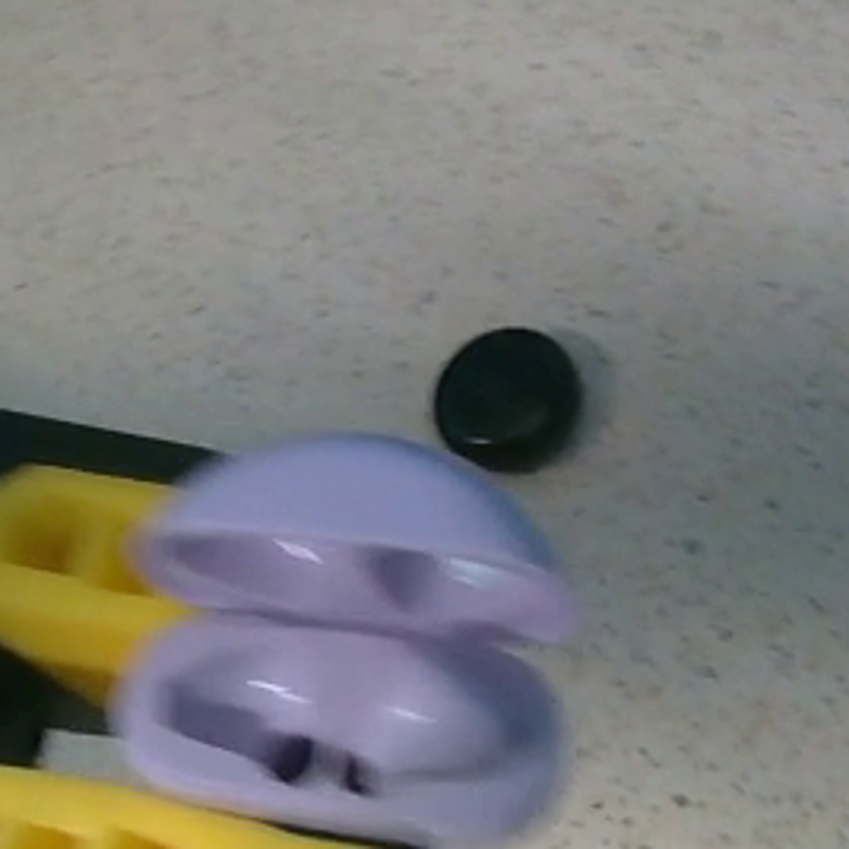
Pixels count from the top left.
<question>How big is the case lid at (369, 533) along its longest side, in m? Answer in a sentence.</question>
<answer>Judging from the image, the case lid at (369, 533) is about 0.041 metres long.</answer>
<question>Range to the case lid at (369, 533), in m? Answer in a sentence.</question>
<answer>The estimated depth of the case lid at (369, 533) from the camera is 0.127 metres.</answer>
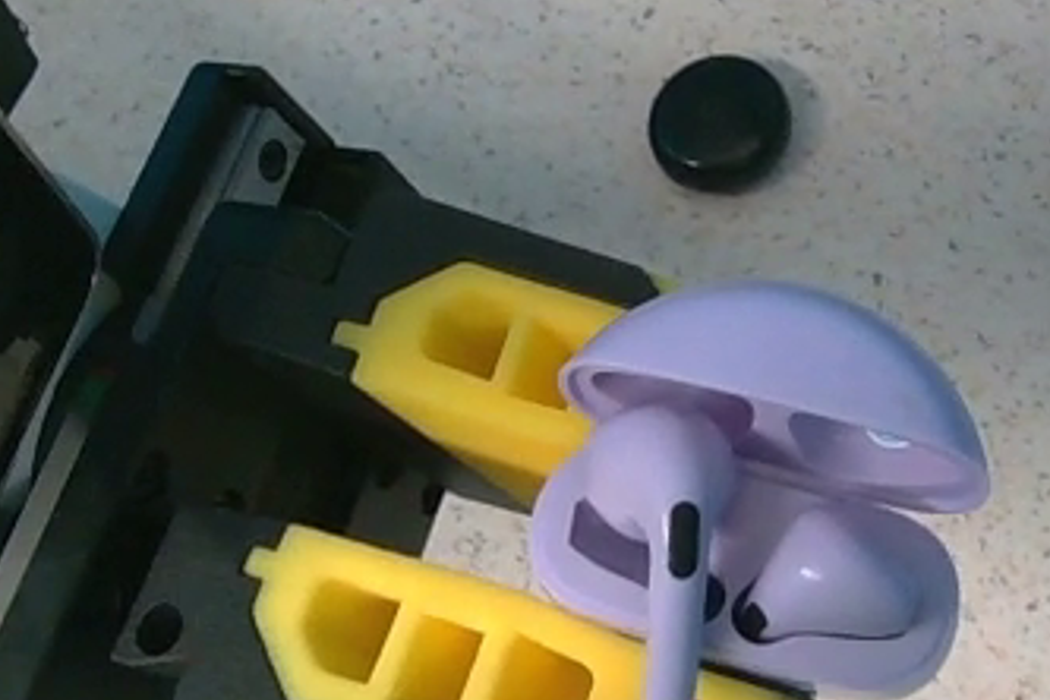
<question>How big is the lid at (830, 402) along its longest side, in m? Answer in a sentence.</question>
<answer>Judging from the image, the lid at (830, 402) is about 0.041 metres long.</answer>
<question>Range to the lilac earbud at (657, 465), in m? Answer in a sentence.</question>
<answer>The estimated depth of the lilac earbud at (657, 465) from the camera is 0.131 metres.</answer>
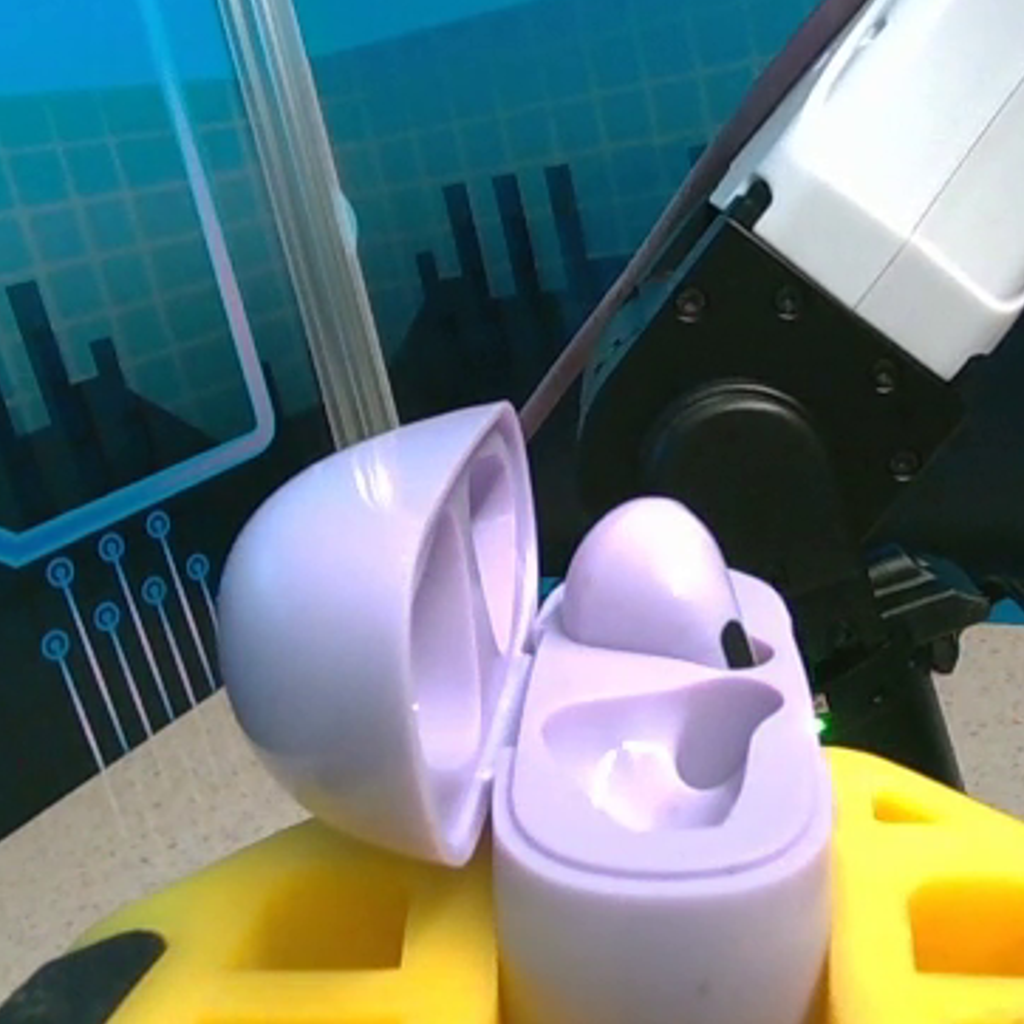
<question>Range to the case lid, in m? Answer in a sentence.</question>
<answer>The estimated depth of the case lid from the camera is 0.060 metres.</answer>
